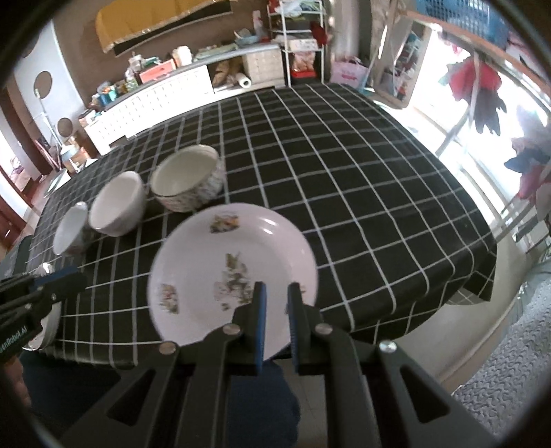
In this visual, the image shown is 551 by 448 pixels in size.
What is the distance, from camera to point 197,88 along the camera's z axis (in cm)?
128.8

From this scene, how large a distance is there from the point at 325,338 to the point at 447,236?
27.5 centimetres

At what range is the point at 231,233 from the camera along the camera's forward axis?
25.2 centimetres

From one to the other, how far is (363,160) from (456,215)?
184mm

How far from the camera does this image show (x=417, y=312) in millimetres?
221

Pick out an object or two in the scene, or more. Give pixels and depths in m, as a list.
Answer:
- worktop (362,180): 0.293 m

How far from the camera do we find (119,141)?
4.486 feet

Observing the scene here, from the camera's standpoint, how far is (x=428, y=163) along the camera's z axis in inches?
12.05

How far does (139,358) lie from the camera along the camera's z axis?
18.6cm

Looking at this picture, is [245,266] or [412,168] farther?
[412,168]

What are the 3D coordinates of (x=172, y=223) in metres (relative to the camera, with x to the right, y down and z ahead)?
(-0.155, -0.015, 0.288)

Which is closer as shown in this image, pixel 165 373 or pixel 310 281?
pixel 165 373

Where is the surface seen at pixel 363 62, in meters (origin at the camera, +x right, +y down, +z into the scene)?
(0.739, -1.453, 1.233)

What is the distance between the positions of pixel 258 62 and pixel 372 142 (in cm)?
155.0

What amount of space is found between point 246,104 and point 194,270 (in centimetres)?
44.0

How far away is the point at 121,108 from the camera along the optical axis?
111.7cm

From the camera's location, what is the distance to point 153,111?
4.230ft

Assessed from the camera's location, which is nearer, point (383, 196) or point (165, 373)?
point (165, 373)
